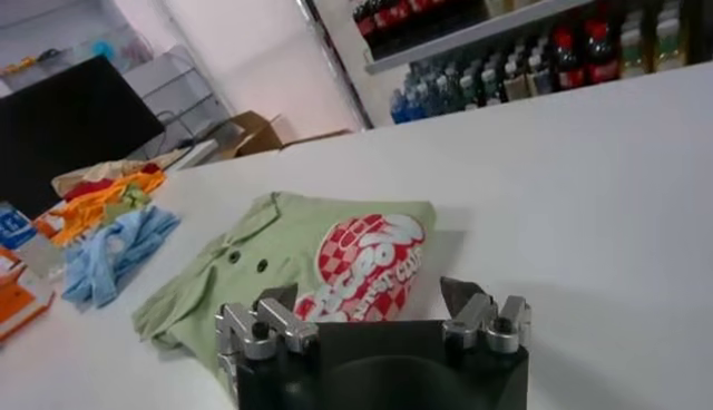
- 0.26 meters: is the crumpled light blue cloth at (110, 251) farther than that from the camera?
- yes
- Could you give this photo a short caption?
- Robot gripper facing clothes on a white table
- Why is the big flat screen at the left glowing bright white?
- It isn't; the screen is black.
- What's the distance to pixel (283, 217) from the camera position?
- Roughly 0.46 meters from the viewpoint.
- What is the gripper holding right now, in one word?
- Nothing
